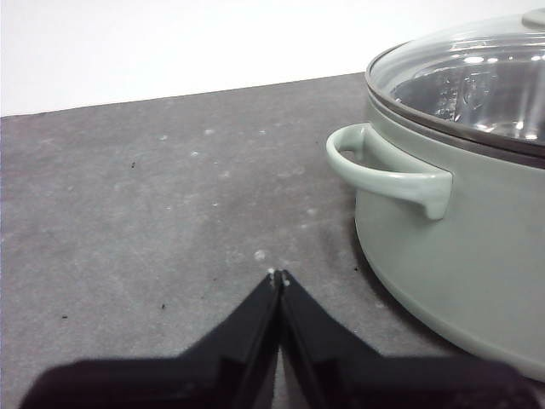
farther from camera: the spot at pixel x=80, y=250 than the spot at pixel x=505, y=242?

yes

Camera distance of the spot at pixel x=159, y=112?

65.1 cm

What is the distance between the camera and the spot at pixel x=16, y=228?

39.6 cm

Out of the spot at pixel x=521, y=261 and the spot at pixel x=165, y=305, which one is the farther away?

the spot at pixel x=165, y=305

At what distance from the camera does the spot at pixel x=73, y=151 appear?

54.9 cm

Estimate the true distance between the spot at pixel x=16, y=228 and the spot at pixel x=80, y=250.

9.8 cm

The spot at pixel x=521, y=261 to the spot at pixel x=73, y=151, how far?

55.7 cm

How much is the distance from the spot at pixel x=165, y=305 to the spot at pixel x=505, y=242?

22.6 cm

